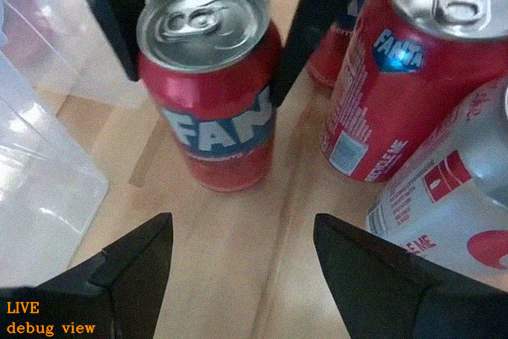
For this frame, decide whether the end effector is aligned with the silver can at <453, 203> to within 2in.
Nope

